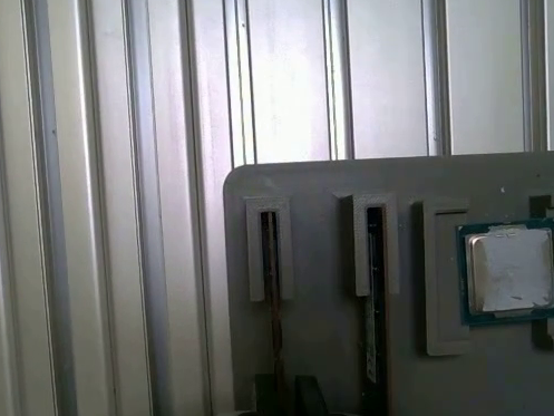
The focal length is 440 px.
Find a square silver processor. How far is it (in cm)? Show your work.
Location: (508, 259)
Endpoints: (467, 271), (553, 267)
Size in pixels = √((553 - 467)² + (271 - 267)²) = 86 px
Real size ≈ 3.2 cm
Distance = focal length · real size / size in pixels = 440 · 3.2 / 86 = 16.4 cm
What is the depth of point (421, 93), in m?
0.176
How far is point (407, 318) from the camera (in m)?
0.172
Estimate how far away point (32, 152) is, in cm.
17.9
